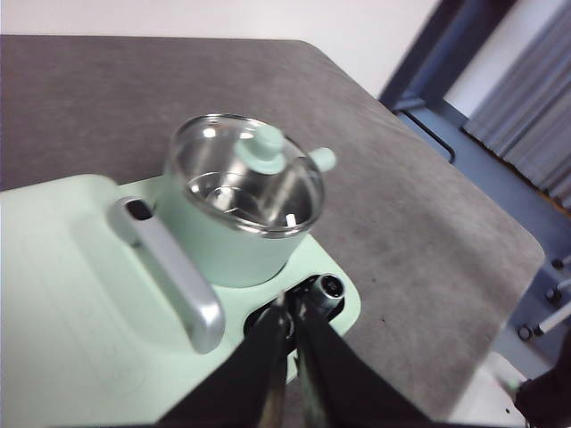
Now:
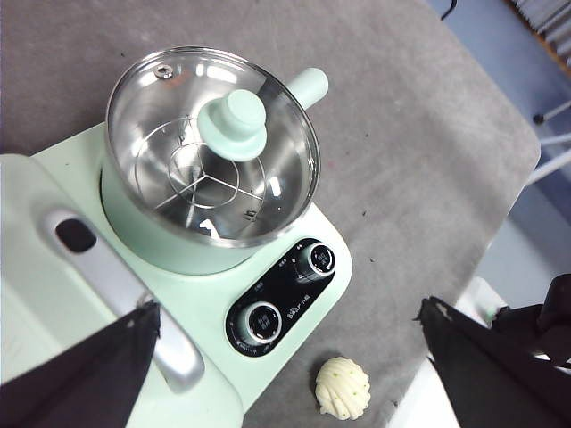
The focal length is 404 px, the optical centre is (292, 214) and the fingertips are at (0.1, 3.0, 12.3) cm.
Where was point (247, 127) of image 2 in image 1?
[272, 145]
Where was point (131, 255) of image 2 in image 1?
[181, 251]
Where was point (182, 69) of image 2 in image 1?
[223, 132]
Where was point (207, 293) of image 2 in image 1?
[231, 301]
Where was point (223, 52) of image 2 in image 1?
[255, 120]
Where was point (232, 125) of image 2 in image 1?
[261, 145]
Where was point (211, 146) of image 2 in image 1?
[245, 167]
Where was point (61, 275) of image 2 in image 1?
[120, 251]
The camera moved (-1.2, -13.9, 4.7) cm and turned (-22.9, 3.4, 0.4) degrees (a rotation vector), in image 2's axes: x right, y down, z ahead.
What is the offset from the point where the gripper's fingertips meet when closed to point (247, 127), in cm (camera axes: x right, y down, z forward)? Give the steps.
Match in image 1: (272, 145)
Lens distortion: small
Without the rotation = (272, 145) rotated by (22.9, -3.4, -0.4) degrees = (241, -45)
Shift in y = -45 - 127 = -172 px
Pixels from centre = -45 - 214 = -259 px
Depth = (focal length · move down - pixels from centre · move ahead) / shift = (404 · (-13.9) - (-259) · 4.7) / (-172) = (-5615.6 - (-1217.3)) / (-172) = -4398.3 / (-172) = 25.6 cm
Right of the camera = (x - centre x) · depth / focal length = (247 - 292) · 25.6 / 404 = -2.9 cm
Down from the camera = (y - centre y) · depth / focal length = (127 - 214) · 25.6 / 404 = -5.5 cm
From the fingertips = (right, down, depth) - fingertips = (-2.9, -5.5, 25.6) - (0.1, 3.0, 12.3) = (-3.0, -8.5, 13.3) cm
Between the fingers? no
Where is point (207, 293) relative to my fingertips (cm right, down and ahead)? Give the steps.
Match in image 1: (231, 301)
Lens distortion: small
Without the rotation = (231, 301) rotated by (22.9, -3.4, -0.4) degrees = (206, 138)
Shift in y = 138 - 293 = -155 px
Pixels from centre = 138 - 214 = -76 px
Depth = (focal length · move down - pixels from centre · move ahead) / shift = (404 · (-13.9) - (-76) · 4.7) / (-155) = (-5615.6 - (-357.2)) / (-155) = -5258.4 / (-155) = 33.9 cm
Right of the camera = (x - centre x) · depth / focal length = (207 - 292) · 33.9 / 404 = -7.1 cm
Down from the camera = (y - centre y) · depth / focal length = (293 - 214) · 33.9 / 404 = 6.6 cm
From the fingertips = (right, down, depth) - fingertips = (-7.1, 6.6, 33.9) - (0.1, 3.0, 12.3) = (-7.2, 3.6, 21.6) cm
Between the fingers? no
